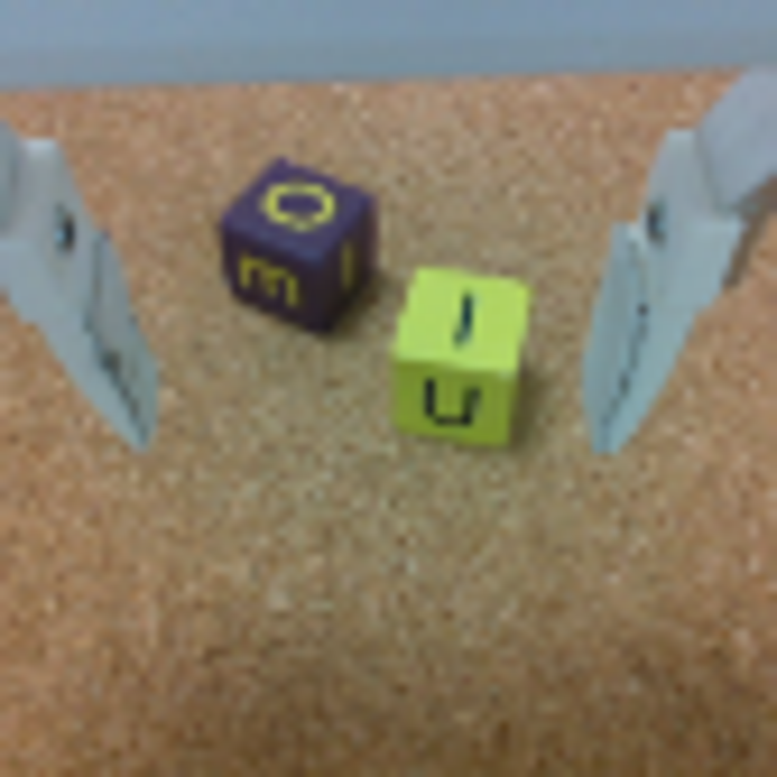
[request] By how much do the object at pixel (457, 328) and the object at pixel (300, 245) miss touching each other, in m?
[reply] 0.015
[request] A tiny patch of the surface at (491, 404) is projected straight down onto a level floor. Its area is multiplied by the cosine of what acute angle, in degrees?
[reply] 89
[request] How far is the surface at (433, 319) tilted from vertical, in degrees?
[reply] 89
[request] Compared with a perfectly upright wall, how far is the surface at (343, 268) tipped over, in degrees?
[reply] 0
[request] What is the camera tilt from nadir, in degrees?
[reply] 37
